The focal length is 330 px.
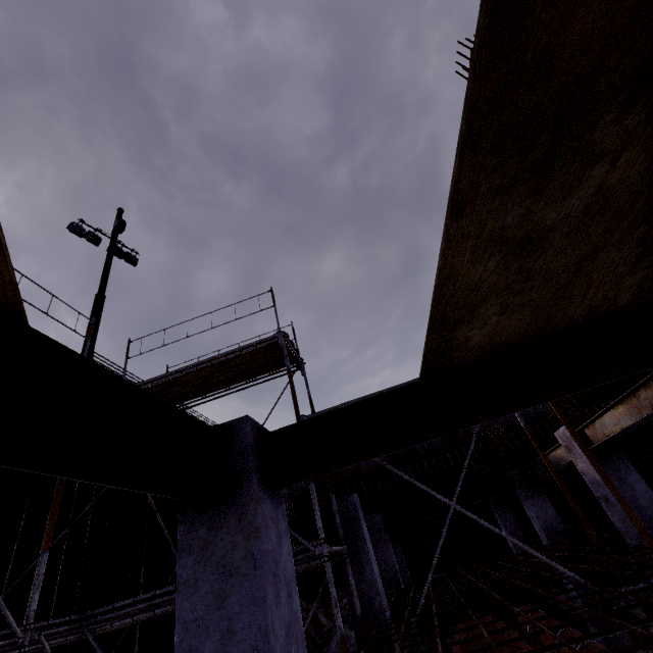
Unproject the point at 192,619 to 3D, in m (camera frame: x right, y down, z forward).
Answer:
(-0.83, 1.81, 2.01)

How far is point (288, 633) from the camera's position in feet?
6.87

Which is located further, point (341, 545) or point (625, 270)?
point (341, 545)

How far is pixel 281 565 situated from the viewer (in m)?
2.32

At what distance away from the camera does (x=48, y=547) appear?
4.86 metres

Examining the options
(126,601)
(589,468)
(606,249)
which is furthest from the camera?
(589,468)

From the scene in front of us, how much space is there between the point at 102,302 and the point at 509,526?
60.7 feet

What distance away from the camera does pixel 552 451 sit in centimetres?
786

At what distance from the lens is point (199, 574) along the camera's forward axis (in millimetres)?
2135

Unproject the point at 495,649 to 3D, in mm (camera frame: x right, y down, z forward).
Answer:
(1380, 2639, 2668)

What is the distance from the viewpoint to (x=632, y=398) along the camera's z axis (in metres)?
4.89

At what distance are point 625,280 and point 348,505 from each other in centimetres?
615

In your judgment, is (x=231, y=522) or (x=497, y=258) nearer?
(x=497, y=258)

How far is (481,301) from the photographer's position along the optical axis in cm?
191

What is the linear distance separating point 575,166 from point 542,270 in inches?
25.3

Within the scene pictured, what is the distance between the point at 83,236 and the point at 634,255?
18126 millimetres

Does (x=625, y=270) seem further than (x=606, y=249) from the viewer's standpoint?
Yes

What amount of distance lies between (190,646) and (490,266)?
9.09 feet

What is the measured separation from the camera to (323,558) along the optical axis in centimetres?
468

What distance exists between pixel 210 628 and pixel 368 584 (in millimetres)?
5011

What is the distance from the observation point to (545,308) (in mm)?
2170

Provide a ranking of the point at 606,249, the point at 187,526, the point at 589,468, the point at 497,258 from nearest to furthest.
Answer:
the point at 497,258 → the point at 606,249 → the point at 187,526 → the point at 589,468

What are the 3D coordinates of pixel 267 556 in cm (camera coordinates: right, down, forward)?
(-39, 154, 218)
